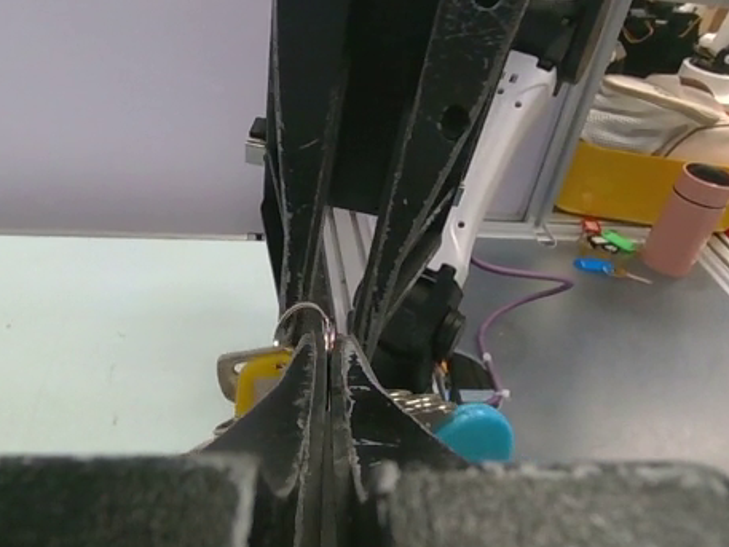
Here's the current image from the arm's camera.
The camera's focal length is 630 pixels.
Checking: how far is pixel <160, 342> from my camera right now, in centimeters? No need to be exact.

60 cm, roughly.

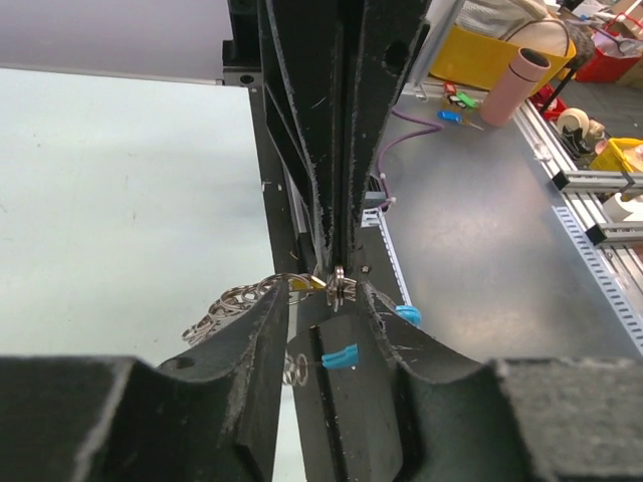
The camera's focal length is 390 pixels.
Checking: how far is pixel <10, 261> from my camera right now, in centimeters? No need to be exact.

42 cm, roughly.

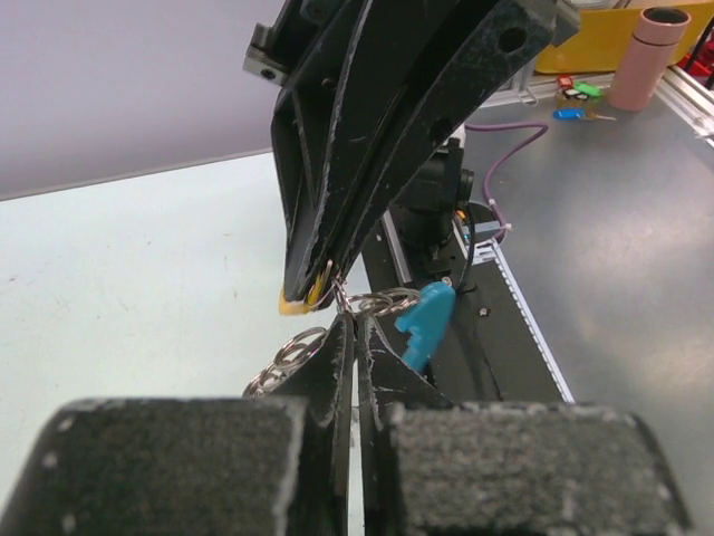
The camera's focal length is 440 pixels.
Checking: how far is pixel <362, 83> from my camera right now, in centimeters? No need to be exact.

12 cm, roughly.

